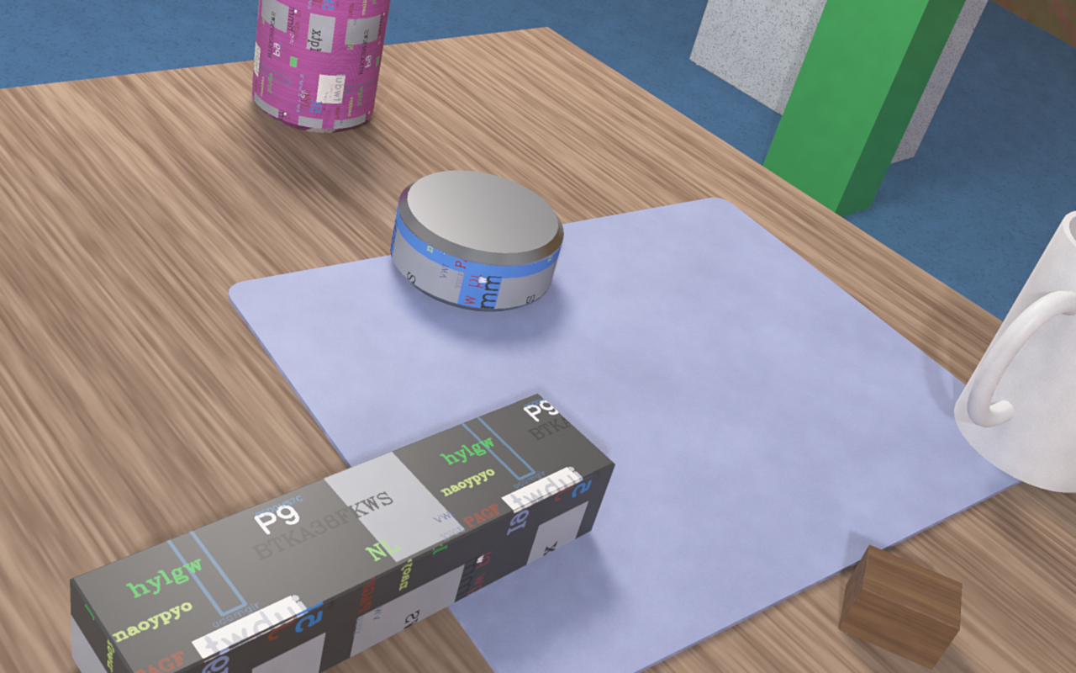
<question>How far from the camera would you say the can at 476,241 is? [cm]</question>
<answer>About 53.6 cm</answer>
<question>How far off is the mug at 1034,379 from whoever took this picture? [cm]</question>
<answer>About 52.0 cm</answer>
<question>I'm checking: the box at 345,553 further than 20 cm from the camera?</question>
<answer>Yes</answer>
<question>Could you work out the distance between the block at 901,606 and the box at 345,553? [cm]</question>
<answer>About 21.1 cm</answer>
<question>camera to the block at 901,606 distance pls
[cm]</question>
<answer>About 42.2 cm</answer>
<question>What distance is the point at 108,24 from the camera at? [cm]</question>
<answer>About 208.9 cm</answer>
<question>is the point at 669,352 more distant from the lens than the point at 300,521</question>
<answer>Yes</answer>
